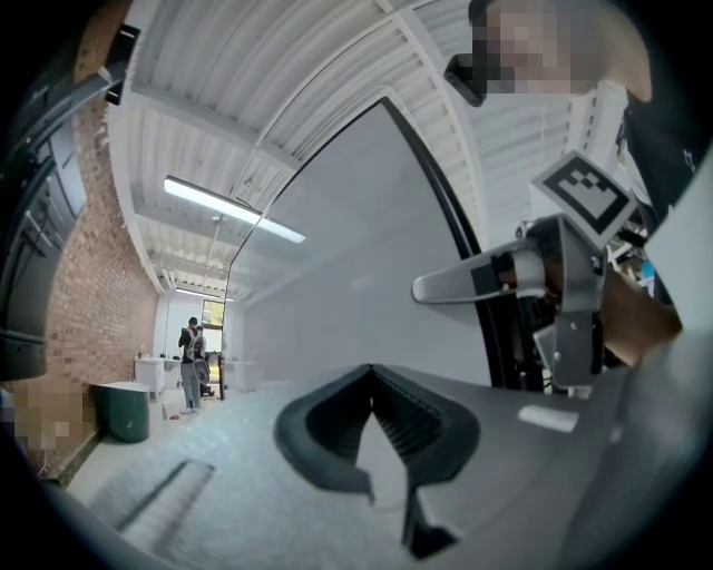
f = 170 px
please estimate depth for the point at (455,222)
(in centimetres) 13.8
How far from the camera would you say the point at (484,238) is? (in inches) 106.5
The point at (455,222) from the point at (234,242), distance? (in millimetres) 2694
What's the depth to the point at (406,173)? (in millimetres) 187
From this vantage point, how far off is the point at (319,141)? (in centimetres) 114.0
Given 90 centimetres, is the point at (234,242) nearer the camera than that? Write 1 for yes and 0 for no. 0
